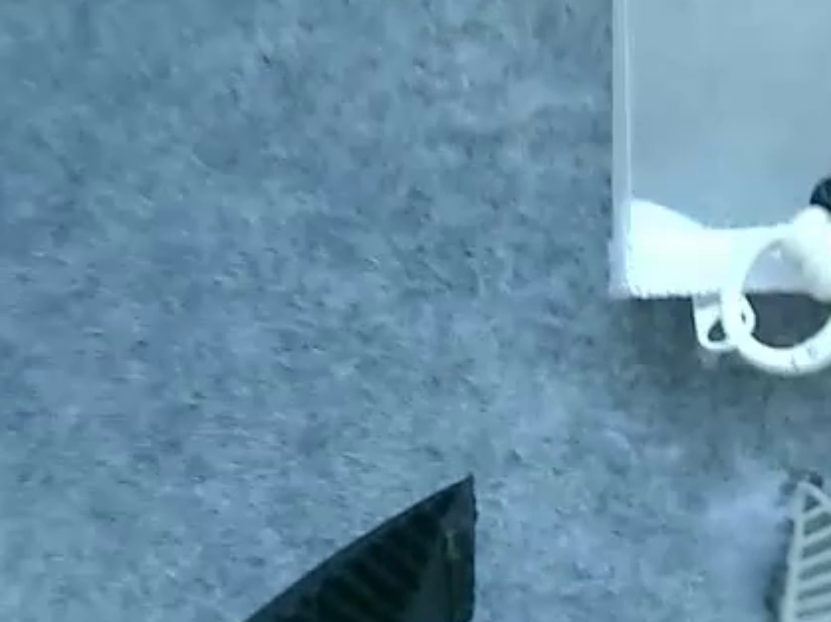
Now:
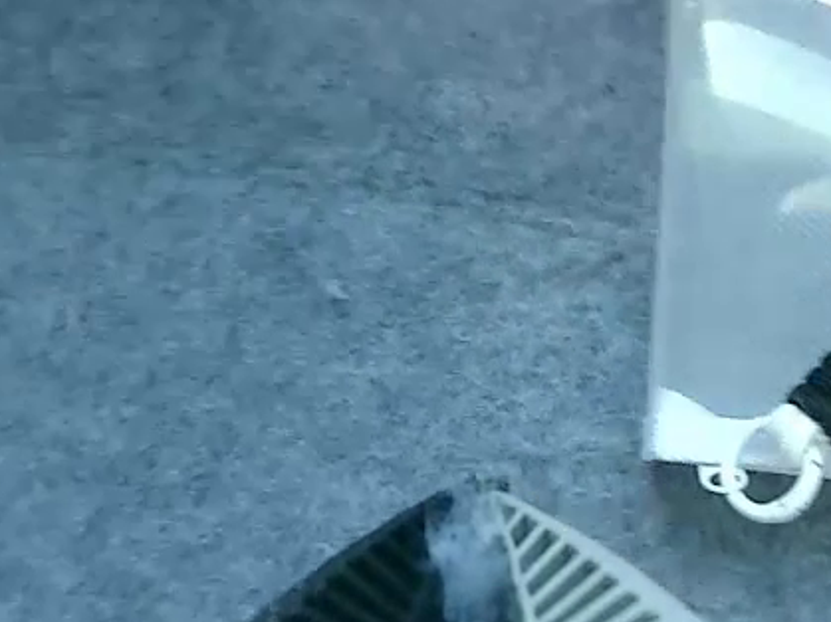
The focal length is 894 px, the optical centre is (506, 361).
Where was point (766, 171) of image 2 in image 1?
out of view
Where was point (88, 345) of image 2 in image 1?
out of view
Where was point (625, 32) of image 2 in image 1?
out of view
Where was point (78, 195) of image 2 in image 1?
out of view
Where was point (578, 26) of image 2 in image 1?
out of view
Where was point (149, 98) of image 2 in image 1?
out of view
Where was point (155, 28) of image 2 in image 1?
out of view
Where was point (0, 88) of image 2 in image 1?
out of view
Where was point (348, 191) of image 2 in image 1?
out of view
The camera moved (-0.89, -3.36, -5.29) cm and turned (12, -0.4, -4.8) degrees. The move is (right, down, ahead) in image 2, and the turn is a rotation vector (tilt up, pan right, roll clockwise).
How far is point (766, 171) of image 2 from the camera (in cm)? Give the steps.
Same point in image 1: out of view, so can't triangulate
Estimated depth ≈ 22.7 cm
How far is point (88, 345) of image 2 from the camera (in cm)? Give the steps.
Same point in image 1: out of view, so can't triangulate
Estimated depth ≈ 27.2 cm
